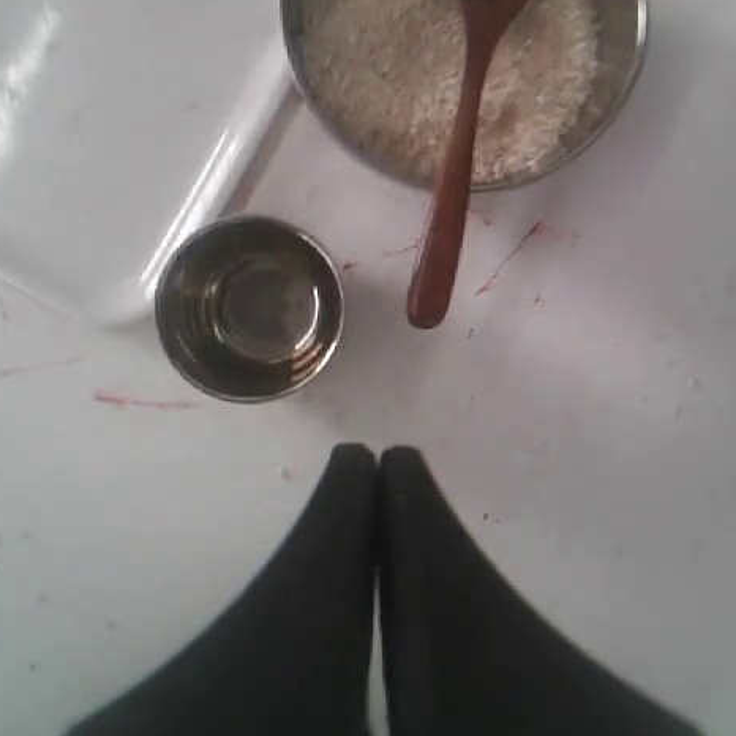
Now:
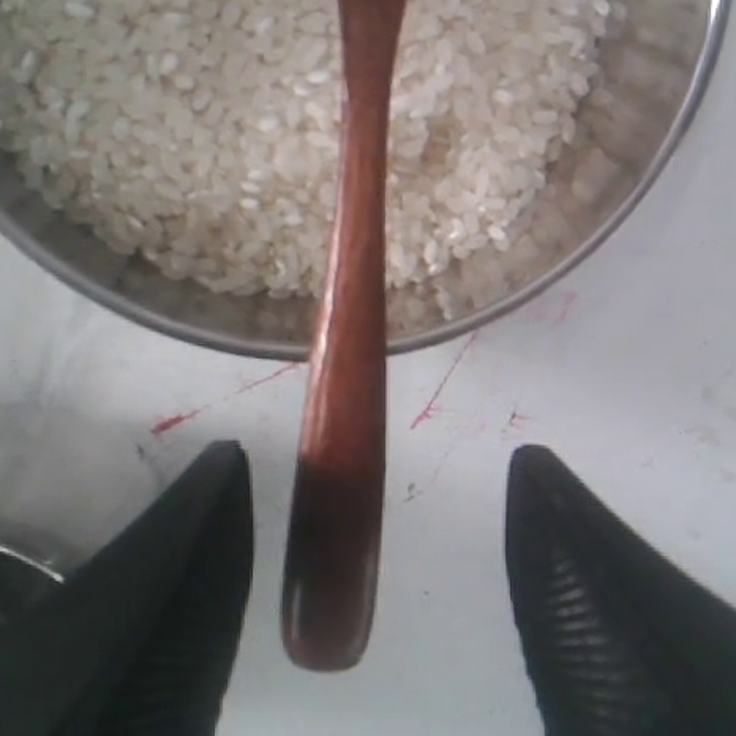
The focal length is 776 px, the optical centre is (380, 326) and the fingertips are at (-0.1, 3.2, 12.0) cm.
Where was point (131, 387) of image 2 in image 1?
[331, 241]
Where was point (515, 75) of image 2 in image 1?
[547, 89]
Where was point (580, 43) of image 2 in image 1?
[581, 78]
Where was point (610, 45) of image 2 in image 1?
[597, 81]
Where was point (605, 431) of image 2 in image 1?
[592, 319]
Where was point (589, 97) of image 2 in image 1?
[585, 106]
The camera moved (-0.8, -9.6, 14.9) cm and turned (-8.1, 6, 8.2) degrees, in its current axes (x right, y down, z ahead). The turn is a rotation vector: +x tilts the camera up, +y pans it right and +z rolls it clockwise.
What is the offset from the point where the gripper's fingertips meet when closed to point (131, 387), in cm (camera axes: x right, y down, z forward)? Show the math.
Same point in image 1: (331, 241)
Lens distortion: small
With the camera's turn undone = (331, 241) rotated by (8.1, -6, -8.2) degrees = (226, 140)
Shift in y = 140 − 387 = -247 px
Pixels from centre = 140 − 326 = -186 px
Depth = (focal length × move down − pixels from centre × move ahead) / shift = (776 × (-9.6) − (-186) × 14.9) / (-247) = (-7449.6 − (-2771.4)) / (-247) = -4678.2 / (-247) = 18.9 cm
Right of the camera = (x − centre x) × depth / focal length = (131 − 380) × 18.9 / 776 = -6.1 cm
Down from the camera = (y − centre y) × depth / focal length = (387 − 326) × 18.9 / 776 = 1.5 cm
From the fingertips = (right, down, depth) − fingertips = (-6.1, 1.5, 18.9) − (-0.1, 3.2, 12.0) = (-6.0, -1.7, 6.9) cm
Between the fingers? no
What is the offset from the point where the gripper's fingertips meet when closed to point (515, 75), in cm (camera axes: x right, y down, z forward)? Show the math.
Same point in image 1: (547, 89)
Lens distortion: small
With the camera's turn undone = (547, 89) rotated by (8.1, -6, -8.2) degrees = (426, -49)
Shift in y = -49 − 75 = -124 px
Pixels from centre = -49 − 326 = -375 px
Depth = (focal length × move down − pixels from centre × move ahead) / shift = (776 × (-9.6) − (-375) × 14.9) / (-124) = (-7449.6 − (-5587.5)) / (-124) = -1862.1 / (-124) = 15.0 cm
Right of the camera = (x − centre x) × depth / focal length = (515 − 380) × 15.0 / 776 = 2.6 cm
Down from the camera = (y − centre y) × depth / focal length = (75 − 326) × 15.0 / 776 = -4.9 cm
From the fingertips = (right, down, depth) − fingertips = (2.6, -4.9, 15.0) − (-0.1, 3.2, 12.0) = (2.7, -8.1, 3.0) cm
Between the fingers? no
